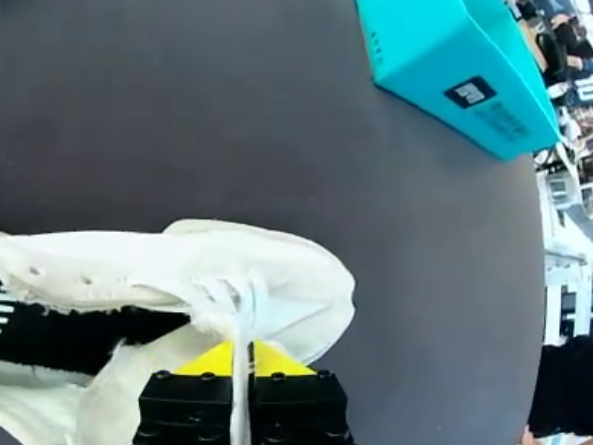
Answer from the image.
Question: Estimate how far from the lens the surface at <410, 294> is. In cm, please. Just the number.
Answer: 30.6

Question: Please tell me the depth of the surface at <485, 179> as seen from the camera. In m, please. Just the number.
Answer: 0.450

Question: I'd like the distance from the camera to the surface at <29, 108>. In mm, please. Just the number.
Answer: 148

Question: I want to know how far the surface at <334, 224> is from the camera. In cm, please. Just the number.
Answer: 26.3

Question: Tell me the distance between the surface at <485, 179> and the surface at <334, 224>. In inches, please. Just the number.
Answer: 13.4

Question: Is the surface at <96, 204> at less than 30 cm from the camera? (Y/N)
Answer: Y

